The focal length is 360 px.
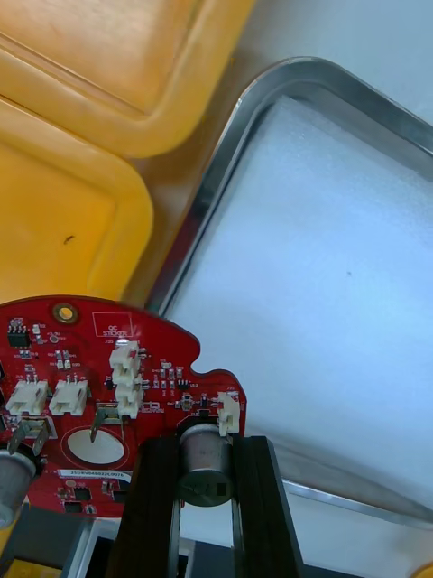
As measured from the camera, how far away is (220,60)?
0.428 feet

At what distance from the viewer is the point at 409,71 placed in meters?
0.200

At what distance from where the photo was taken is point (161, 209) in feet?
0.705

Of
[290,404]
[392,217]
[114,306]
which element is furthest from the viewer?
[290,404]

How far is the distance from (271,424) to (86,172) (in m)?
0.236

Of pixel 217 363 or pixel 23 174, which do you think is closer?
pixel 23 174

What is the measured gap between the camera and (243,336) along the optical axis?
0.821ft

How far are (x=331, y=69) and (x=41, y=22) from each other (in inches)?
5.68

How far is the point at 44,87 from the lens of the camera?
0.423ft

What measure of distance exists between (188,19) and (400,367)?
274mm

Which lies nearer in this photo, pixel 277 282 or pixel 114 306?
pixel 114 306

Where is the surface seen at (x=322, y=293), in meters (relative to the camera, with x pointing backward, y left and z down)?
(-0.243, -0.079, 0.009)

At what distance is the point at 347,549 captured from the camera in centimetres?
36.6

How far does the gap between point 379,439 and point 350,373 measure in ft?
0.262

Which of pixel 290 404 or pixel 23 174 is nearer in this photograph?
pixel 23 174

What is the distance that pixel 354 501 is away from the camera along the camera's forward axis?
287 mm

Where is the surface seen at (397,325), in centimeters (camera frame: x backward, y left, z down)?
(-25.9, -13.9, 3.3)

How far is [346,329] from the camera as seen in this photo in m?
0.256

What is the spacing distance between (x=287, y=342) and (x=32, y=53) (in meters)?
0.230

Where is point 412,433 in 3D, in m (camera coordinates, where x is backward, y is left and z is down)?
(-0.301, -0.176, 0.131)

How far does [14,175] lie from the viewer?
0.197 meters

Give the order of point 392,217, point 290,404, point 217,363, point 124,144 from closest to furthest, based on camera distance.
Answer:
point 124,144
point 392,217
point 217,363
point 290,404
